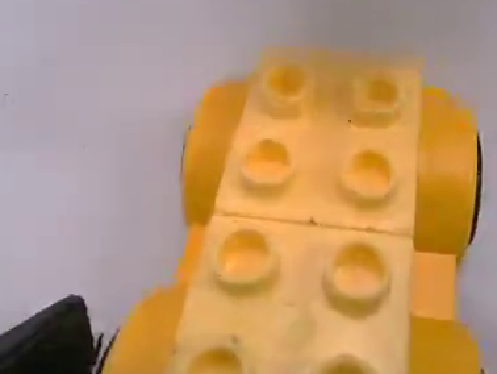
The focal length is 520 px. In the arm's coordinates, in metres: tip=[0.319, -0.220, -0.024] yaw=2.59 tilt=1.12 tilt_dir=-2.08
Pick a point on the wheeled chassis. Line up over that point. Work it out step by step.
Wheeled chassis: pixel (317, 224)
Where the gripper would land: (322, 322)
Offset right in the image ≈ 0.002 m
Offset up in the image ≈ 0.007 m
Image right, in the arm's axes = (cos(yaw), sin(yaw)) = (cos(2.59), sin(2.59)) = (-0.852, 0.524)
Image up, in the arm's axes = (-sin(yaw), cos(yaw)) = (-0.524, -0.852)
Move = offset right * image right + offset up * image up = 0.002 * (-0.852, 0.524) + 0.007 * (-0.524, -0.852) = (-0.005, -0.005) m
Goal = tip + move = (0.319, -0.220) + (-0.005, -0.005) = (0.314, -0.225) m
Length of the move = sqrt((-0.005)^2 + (-0.005)^2) = 0.007 m
Already lined up (within 0.02 m)? 0.007 < 0.02, so yes
